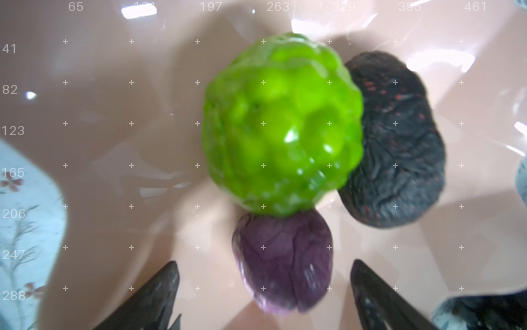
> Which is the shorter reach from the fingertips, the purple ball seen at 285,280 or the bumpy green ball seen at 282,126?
The purple ball, it's closer.
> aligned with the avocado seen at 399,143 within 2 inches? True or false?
false
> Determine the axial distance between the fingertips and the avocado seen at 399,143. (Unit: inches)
The avocado seen at 399,143: 0.6 inches.
